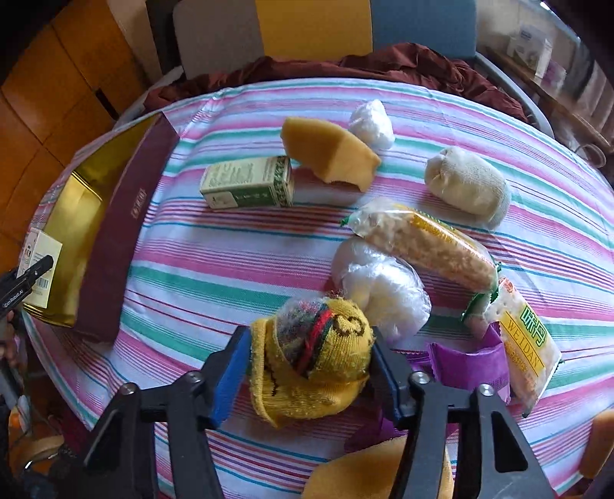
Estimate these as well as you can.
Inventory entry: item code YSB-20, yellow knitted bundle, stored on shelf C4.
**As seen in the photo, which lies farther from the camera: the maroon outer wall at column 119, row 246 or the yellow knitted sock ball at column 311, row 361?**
It's the maroon outer wall.

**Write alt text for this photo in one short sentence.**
A black gripper closes around a yellow knitted bundle on a striped tablecloth scattered with packets and wrapped items.

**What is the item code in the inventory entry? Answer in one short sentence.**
The item code is YSB-20.

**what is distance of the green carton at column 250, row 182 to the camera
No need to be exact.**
6 inches, roughly.

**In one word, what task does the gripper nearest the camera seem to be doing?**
Grasping

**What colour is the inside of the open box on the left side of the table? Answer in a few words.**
Shiny gold

